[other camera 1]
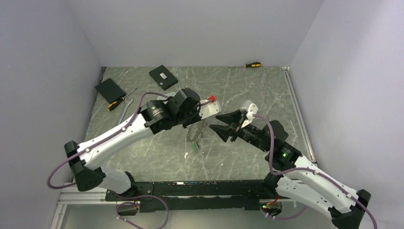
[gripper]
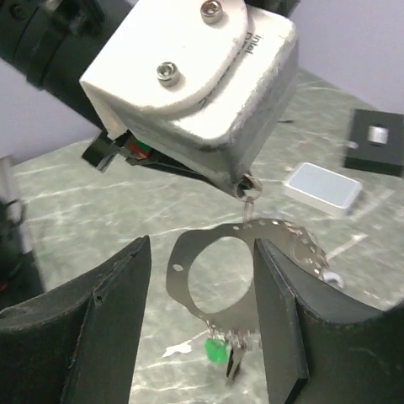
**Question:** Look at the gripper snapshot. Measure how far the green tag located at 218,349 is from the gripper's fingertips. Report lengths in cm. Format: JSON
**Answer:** {"estimate_cm": 29.9}

